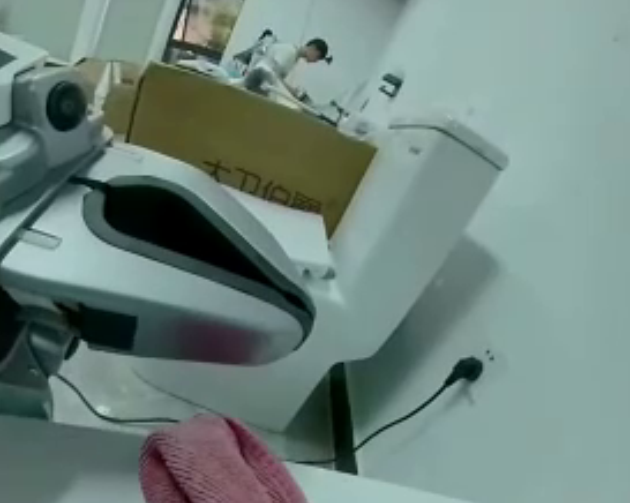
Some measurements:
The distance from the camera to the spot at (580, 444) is 30.0 cm.
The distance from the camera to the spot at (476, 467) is 40.3 cm.
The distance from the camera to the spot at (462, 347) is 58.2 cm.
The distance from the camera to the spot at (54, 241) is 9.5 cm.
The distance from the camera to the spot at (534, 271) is 52.1 cm.
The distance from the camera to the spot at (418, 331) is 73.6 cm.
